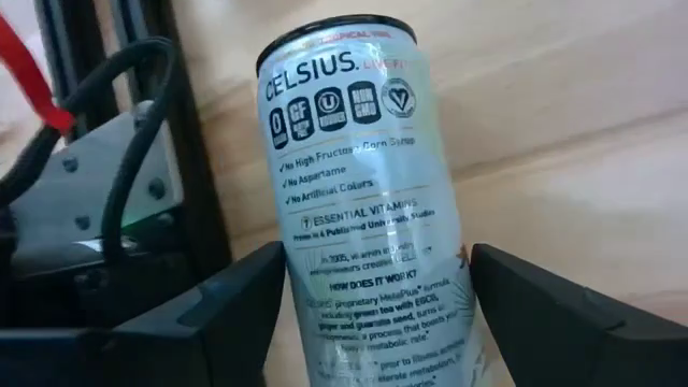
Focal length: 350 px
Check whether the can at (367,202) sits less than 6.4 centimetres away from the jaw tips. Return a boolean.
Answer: true
